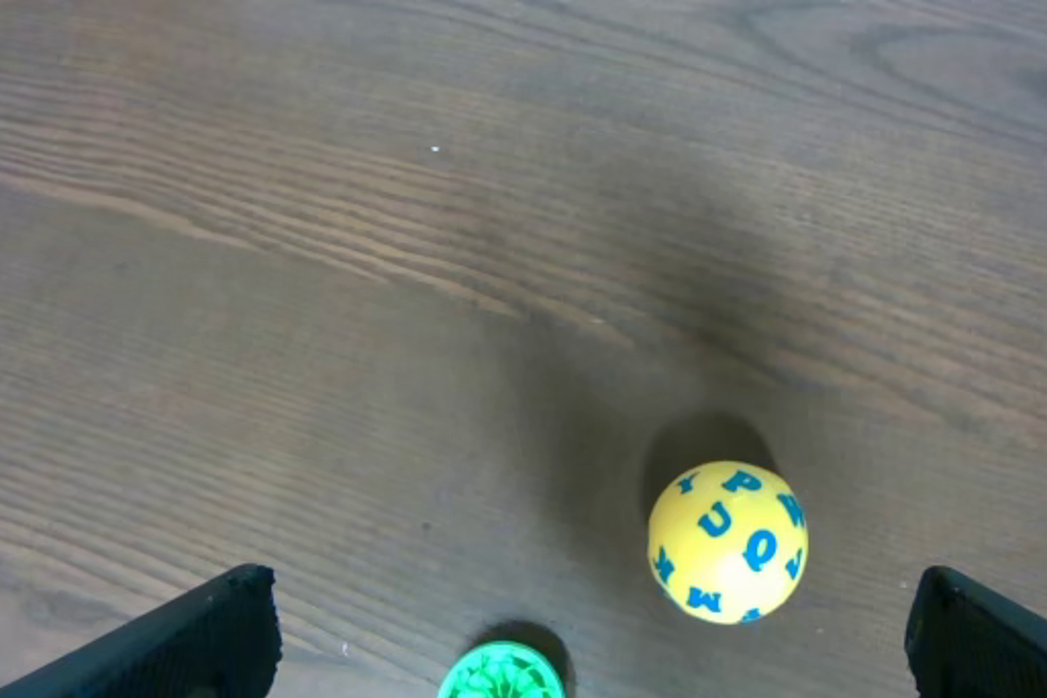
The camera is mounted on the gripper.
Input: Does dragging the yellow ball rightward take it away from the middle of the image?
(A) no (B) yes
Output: (B)
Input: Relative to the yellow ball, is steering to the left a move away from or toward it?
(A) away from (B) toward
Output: (A)
